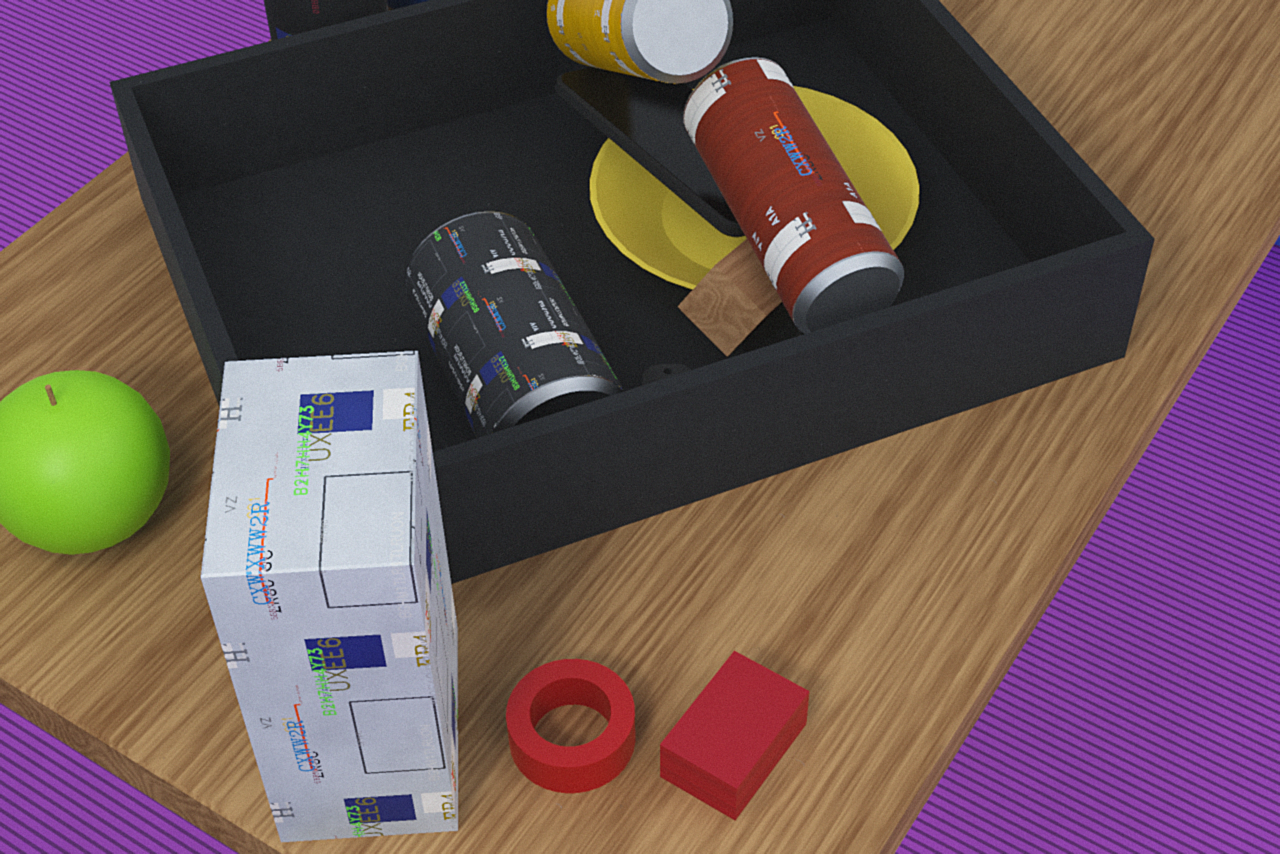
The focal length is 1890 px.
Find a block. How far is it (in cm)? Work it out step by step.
Pixel: (734, 734)
Edges: (689, 793), (777, 674)
Apparent size = √((777 − 689)² + (793 − 674)²) = 148 px
Real size ≈ 5.8 cm
Depth = focal length × real size / apparent size = 1890 × 5.8 / 148 = 74.1 cm
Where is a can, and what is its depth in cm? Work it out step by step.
Pixel: (791, 195)
Edges: (739, 223), (841, 166)
Apparent size = √((841 − 739)² + (223 − 166)²) = 117 px
Real size ≈ 5.2 cm
Depth = focal length × real size / apparent size = 1890 × 5.2 / 117 = 84.0 cm
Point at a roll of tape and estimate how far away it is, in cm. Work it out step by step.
Pixel: (575, 760)
Edges: (570, 659), (570, 792)
Apparent size = 792 − 659 = 133 px
Real size ≈ 5.3 cm
Depth = focal length × real size / apparent size = 1890 × 5.3 / 133 = 75.3 cm
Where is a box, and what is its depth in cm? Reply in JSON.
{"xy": [336, 593], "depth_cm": 61.1}
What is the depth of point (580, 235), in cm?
94.9
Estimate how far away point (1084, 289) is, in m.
0.84
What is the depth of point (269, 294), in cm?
92.3
